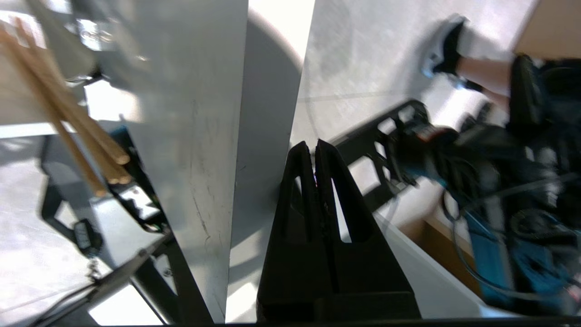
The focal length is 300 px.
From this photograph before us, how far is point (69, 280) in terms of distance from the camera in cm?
97.7

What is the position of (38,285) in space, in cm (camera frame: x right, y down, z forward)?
(-78.4, 37.0, 92.6)

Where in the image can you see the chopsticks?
[95, 126]

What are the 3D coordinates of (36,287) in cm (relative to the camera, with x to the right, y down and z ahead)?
(-78.9, 37.3, 92.3)

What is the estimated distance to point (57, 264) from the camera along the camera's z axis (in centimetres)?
92.4

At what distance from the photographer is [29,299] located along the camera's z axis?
0.934 m

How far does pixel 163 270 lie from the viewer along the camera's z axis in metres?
0.357

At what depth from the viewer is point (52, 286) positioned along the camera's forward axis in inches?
37.49

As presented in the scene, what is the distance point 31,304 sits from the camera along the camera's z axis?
3.063 feet

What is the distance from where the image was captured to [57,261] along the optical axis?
0.920m

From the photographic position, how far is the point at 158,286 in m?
0.351
